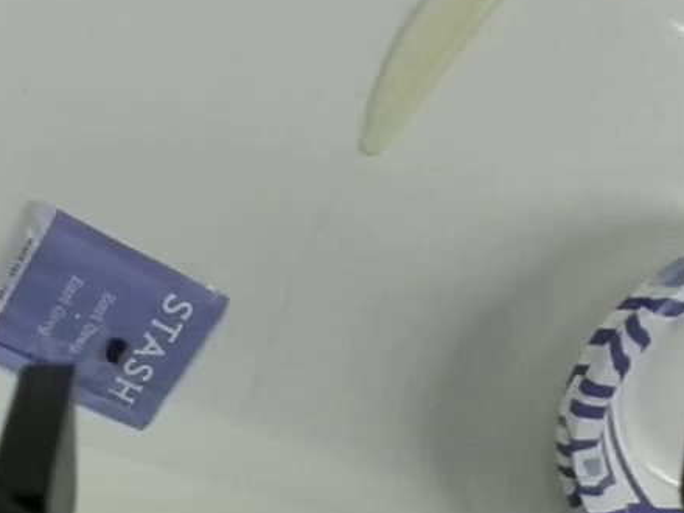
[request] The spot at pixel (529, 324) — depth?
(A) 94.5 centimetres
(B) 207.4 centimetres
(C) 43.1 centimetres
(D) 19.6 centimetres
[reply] C
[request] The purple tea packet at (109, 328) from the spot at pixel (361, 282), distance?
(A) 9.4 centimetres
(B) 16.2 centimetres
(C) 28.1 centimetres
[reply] A
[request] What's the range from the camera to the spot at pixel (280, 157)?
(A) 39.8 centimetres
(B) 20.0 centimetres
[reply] A
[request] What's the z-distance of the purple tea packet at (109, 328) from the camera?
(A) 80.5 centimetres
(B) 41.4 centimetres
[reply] B
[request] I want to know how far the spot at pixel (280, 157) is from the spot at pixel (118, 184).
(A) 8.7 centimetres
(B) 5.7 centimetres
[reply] B
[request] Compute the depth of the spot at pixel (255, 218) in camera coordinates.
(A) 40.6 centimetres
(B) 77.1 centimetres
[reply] A
